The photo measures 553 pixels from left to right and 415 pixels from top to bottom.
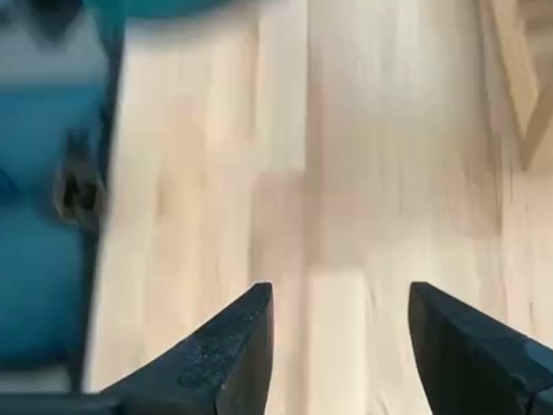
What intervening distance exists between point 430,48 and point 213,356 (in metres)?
0.333

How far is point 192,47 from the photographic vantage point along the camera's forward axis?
17.02 inches

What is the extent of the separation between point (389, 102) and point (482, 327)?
287mm

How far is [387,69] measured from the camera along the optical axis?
34.9 cm

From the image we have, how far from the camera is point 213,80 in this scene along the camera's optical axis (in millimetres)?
412

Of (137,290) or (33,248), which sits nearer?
(137,290)

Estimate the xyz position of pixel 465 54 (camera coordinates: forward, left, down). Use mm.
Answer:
(327, -141, -114)

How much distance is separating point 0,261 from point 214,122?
33.7cm

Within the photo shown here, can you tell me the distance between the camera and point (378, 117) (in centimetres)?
34.1

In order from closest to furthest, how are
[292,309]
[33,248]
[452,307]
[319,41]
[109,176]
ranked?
[452,307], [292,309], [319,41], [109,176], [33,248]

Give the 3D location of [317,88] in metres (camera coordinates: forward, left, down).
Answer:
(0.369, -0.034, -0.097)

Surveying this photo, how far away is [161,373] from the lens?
0.064 meters

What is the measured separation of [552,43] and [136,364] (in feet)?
1.293

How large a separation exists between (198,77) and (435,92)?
0.698 feet

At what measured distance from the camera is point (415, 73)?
33.9cm

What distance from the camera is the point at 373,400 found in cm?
29.0

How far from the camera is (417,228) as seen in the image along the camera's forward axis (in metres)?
0.308

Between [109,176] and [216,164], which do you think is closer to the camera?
[216,164]

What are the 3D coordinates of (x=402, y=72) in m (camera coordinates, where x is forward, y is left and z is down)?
(0.343, -0.098, -0.104)

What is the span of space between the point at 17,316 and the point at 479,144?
549 millimetres

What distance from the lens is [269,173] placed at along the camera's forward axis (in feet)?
1.196

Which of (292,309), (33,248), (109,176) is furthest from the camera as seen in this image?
(33,248)
